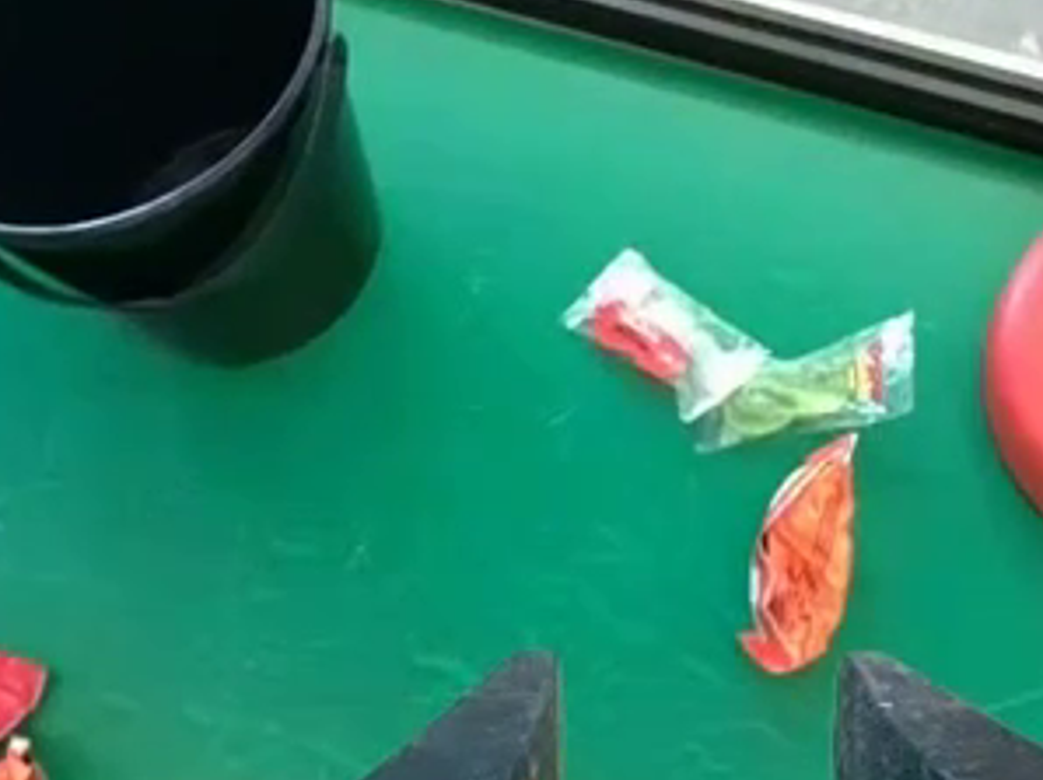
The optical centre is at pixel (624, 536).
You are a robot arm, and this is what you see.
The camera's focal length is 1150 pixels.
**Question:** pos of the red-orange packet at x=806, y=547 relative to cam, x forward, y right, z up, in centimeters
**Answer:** (36.4, 5.9, -0.6)

